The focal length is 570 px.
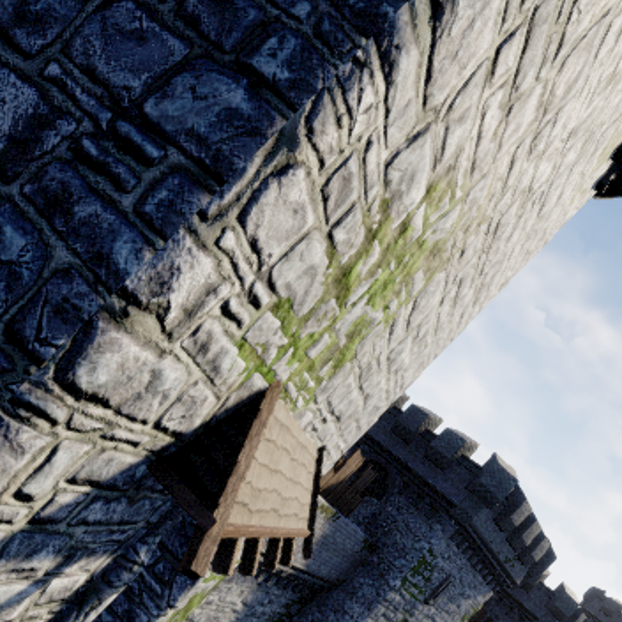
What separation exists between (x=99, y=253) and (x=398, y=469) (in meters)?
26.5

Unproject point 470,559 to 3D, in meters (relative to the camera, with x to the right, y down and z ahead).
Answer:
(8.08, 12.57, 27.09)

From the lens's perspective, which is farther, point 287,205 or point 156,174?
point 287,205

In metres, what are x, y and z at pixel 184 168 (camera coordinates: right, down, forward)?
(-0.72, -0.78, 3.38)

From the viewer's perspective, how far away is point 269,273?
13.9 feet

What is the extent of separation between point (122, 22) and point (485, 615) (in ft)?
148

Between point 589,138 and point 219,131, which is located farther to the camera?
point 589,138

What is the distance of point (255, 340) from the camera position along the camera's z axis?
4.77 m

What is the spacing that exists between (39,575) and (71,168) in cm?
336

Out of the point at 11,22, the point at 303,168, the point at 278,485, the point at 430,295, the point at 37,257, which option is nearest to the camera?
the point at 37,257

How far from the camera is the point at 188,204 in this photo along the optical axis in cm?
336

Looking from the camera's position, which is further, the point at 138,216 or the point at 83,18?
the point at 83,18

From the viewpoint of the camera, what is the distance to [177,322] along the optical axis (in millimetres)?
3688

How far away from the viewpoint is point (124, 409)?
3.85 metres

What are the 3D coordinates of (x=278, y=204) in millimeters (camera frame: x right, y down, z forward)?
(-213, -642, 3742)

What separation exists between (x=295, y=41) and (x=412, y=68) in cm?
84

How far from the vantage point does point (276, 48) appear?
3.56m

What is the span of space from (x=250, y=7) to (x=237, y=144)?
862 millimetres

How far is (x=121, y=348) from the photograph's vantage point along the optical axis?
340 cm

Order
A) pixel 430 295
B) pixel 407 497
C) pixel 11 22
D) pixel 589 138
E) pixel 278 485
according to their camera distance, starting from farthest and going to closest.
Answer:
pixel 407 497, pixel 589 138, pixel 430 295, pixel 278 485, pixel 11 22

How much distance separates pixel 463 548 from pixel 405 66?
27.2m

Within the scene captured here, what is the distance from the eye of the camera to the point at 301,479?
8306 mm

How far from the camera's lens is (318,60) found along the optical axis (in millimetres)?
3575
